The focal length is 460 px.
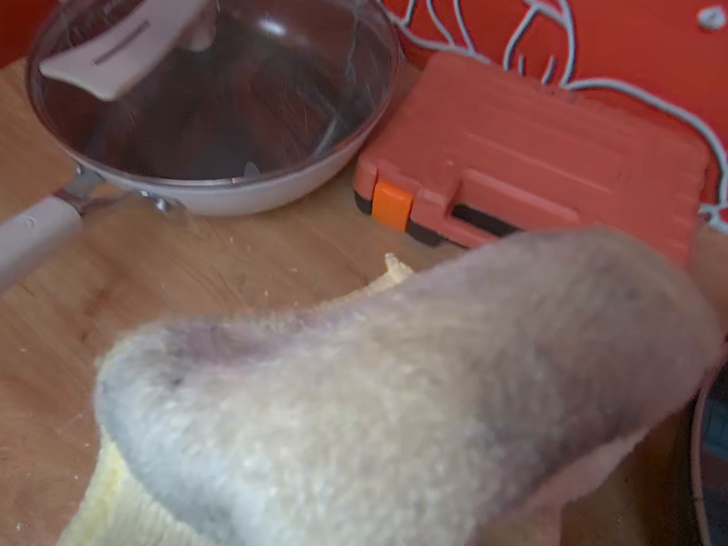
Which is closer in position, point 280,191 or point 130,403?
point 130,403

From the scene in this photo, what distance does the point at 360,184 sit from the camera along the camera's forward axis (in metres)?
0.414

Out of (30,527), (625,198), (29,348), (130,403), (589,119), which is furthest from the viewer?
(589,119)

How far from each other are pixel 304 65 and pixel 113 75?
9.03 inches

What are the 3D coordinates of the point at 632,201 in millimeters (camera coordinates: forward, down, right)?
(395, -52, 218)

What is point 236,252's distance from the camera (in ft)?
1.340

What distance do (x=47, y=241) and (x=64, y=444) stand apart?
13.2cm

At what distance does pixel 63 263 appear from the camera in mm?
389

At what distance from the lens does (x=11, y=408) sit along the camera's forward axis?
1.037 ft

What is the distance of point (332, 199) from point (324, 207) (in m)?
0.011

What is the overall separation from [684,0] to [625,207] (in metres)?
0.169

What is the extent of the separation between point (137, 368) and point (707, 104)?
520 millimetres

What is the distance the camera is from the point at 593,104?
457 mm

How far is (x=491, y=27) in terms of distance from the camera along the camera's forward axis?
0.522 m

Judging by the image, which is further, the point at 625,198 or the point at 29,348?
the point at 625,198

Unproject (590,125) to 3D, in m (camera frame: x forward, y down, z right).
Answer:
(0.442, -0.122, 0.204)

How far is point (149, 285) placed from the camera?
1.258 feet

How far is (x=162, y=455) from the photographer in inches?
3.07

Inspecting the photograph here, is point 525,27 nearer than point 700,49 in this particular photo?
No

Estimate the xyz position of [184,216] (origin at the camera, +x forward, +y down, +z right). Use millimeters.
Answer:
(426, -47, -167)

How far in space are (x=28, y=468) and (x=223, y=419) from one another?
31.6cm

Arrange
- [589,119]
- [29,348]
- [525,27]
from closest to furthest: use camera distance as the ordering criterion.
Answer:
[29,348] < [589,119] < [525,27]

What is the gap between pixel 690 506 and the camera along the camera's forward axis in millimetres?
234
